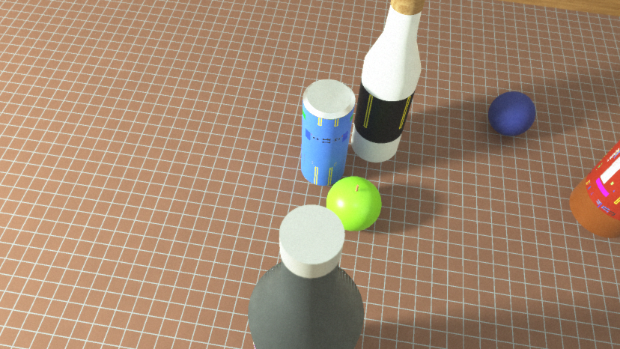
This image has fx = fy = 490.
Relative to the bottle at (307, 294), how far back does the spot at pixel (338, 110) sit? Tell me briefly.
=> Looks like 0.231 meters.
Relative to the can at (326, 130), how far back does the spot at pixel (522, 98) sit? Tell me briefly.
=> Looks like 0.105 meters.
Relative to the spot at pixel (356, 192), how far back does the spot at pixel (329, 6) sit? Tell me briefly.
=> Looks like 0.247 meters.
